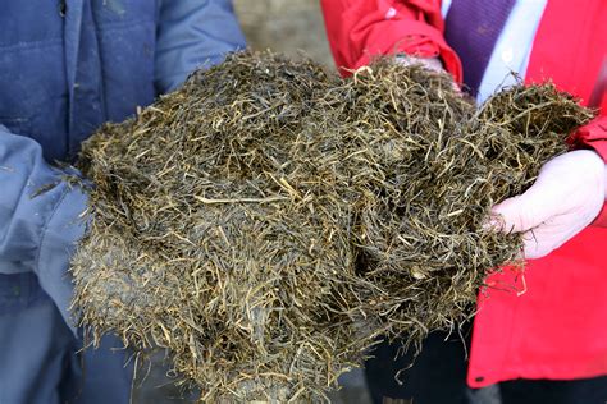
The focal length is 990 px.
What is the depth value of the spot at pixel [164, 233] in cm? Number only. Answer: 89.9
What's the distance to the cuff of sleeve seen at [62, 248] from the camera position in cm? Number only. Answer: 94.8
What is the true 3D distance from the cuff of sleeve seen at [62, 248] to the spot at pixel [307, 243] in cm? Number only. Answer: 24.5
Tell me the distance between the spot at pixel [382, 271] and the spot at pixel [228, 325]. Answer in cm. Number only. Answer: 14.6
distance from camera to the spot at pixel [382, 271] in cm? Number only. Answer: 89.7
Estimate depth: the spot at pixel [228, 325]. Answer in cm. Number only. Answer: 87.2
